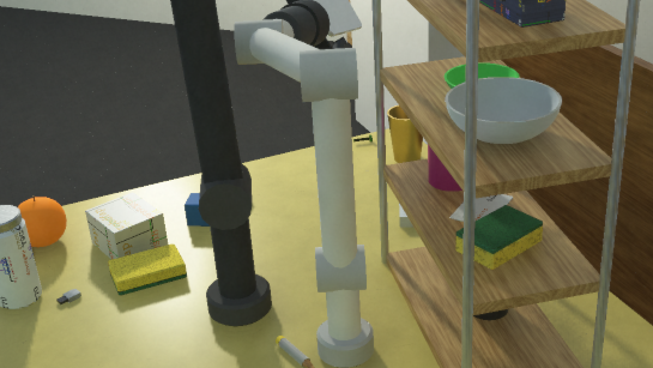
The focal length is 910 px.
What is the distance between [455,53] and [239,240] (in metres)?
1.788

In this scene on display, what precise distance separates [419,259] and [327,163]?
1.231ft

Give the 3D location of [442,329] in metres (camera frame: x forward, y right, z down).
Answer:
(1.200, 0.154, 0.192)

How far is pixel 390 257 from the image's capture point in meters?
1.359

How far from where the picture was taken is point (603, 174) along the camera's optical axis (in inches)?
37.52

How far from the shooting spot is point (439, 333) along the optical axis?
1191mm

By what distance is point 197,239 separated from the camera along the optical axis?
1.466m

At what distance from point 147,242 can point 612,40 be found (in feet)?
2.660

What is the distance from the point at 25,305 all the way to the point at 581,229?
93.8cm

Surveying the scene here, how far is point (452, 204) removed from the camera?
1190mm

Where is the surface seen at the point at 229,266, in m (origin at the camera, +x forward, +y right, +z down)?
(1.227, -0.130, 0.111)

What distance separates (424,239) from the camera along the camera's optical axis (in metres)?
1.129

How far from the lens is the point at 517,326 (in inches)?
47.02

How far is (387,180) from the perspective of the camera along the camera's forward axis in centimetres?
127.8

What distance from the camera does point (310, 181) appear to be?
5.296 ft

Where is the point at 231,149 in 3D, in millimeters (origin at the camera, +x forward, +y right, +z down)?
(1154, -120, -44)
